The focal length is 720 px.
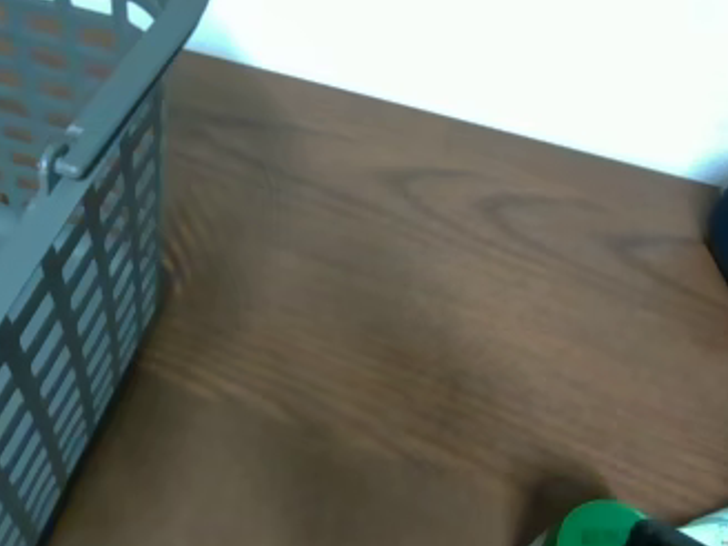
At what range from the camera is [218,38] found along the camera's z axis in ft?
2.29

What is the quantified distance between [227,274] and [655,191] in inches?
15.29

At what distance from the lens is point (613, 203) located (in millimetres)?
663

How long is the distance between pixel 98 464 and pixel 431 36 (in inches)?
17.61

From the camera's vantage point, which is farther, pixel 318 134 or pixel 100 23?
pixel 318 134

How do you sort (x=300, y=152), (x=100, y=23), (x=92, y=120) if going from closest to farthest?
(x=92, y=120) → (x=100, y=23) → (x=300, y=152)

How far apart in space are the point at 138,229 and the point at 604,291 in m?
0.39

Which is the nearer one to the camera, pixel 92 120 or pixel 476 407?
pixel 92 120

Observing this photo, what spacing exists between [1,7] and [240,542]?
34.6 cm

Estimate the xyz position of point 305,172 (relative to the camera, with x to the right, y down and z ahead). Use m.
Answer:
(-0.054, -0.088, 0.636)

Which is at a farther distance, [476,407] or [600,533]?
[476,407]

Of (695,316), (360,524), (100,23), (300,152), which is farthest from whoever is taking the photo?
(300,152)

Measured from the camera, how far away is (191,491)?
18.01 inches

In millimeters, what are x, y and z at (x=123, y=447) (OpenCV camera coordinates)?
(-163, 118, 467)

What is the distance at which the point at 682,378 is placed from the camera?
0.57 m

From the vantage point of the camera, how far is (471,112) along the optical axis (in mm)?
696

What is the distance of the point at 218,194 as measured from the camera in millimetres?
607

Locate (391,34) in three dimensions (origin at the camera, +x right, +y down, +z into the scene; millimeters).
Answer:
(21, -210, 652)

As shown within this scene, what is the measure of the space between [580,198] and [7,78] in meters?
0.47

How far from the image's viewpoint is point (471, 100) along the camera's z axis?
2.254 ft

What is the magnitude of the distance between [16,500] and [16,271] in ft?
0.51

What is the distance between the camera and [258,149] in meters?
0.65

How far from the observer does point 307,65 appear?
0.70m
